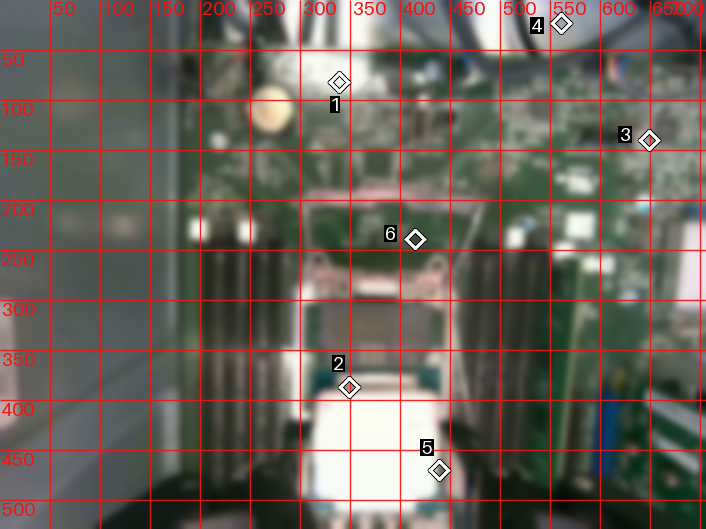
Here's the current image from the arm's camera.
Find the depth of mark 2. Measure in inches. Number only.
5.7

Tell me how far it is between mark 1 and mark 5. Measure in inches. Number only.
6.5

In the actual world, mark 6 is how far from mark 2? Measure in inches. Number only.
3.4

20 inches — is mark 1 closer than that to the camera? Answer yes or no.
Yes

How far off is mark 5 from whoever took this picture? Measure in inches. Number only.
5.6

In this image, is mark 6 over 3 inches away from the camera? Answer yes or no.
Yes

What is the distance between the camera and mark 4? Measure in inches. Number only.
8.2

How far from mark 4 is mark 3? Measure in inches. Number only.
2.8

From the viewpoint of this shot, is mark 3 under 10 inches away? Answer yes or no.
Yes

